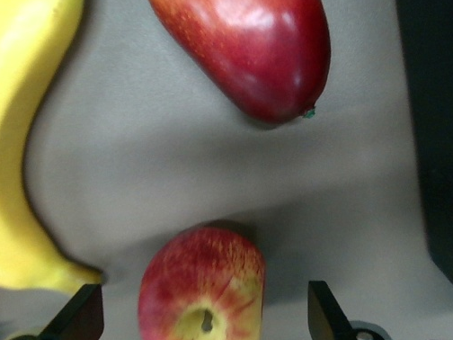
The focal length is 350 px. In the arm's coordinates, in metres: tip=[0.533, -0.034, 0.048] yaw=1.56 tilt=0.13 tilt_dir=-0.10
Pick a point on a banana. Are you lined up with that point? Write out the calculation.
Banana: pixel (5, 64)
Going straight down, the gripper lands at: (207, 290)
Gap right in the image ~ -0.096 m
Gap up in the image ~ 0.106 m
Image right, in the arm's axes = (cos(yaw), sin(yaw)) = (cos(1.56), sin(1.56)) = (0.011, 1.000)
Image up, in the arm's axes = (-sin(yaw), cos(yaw)) = (-1.000, 0.011)
Move = gap right * image right + gap up * image up = -0.096 * (0.011, 1.000) + 0.106 * (-1.000, 0.011) = (-0.107, -0.095) m
Target = tip + move = (0.533, -0.034) + (-0.107, -0.095) = (0.426, -0.129) m
Length of the move = sqrt((-0.107)**2 + (-0.095)**2) = 0.143 m
Lined up (within 0.02 m)? 0.143 >= 0.02, so no
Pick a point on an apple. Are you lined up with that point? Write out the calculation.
Apple: pixel (203, 281)
Going straight down, the gripper lands at: (207, 290)
Gap right in the image ~ -0.002 m
Gap up in the image ~ 0.006 m
Image right, in the arm's axes = (cos(yaw), sin(yaw)) = (cos(1.56), sin(1.56)) = (0.011, 1.000)
Image up, in the arm's axes = (-sin(yaw), cos(yaw)) = (-1.000, 0.011)
Move = gap right * image right + gap up * image up = -0.002 * (0.011, 1.000) + 0.006 * (-1.000, 0.011) = (-0.006, -0.002) m
Target = tip + move = (0.533, -0.034) + (-0.006, -0.002) = (0.527, -0.036) m
Length of the move = sqrt((-0.006)**2 + (-0.002)**2) = 0.006 m
Lined up (within 0.02 m)? 0.006 < 0.02, so yes
